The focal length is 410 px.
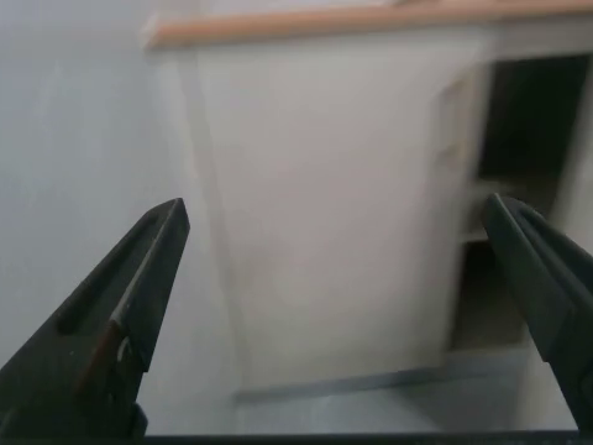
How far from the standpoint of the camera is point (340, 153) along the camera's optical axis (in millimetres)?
667

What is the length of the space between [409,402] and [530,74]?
69.8cm

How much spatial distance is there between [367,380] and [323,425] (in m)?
0.158

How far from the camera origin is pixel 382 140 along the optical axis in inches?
26.08

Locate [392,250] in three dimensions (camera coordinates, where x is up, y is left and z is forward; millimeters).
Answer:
(-54, -185, 774)

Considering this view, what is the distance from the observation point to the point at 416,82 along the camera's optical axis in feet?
2.037

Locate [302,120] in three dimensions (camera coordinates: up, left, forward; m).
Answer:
(0.159, -0.009, 0.632)

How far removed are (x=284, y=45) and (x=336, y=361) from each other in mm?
675

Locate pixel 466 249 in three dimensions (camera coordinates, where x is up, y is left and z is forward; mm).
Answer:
(-54, -343, 803)

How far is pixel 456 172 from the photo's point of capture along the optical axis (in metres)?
0.704

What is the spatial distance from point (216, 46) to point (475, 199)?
0.515 metres

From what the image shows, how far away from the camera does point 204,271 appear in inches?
28.06

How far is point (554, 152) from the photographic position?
0.708 metres

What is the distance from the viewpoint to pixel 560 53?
62.2 cm

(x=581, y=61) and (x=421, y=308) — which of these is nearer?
(x=581, y=61)

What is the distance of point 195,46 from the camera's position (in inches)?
22.29

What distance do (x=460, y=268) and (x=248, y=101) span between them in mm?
536

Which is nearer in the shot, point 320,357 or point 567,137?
point 567,137

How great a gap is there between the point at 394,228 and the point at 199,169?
0.364 m

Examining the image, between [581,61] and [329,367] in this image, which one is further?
[329,367]

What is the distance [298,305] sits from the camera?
0.819 metres
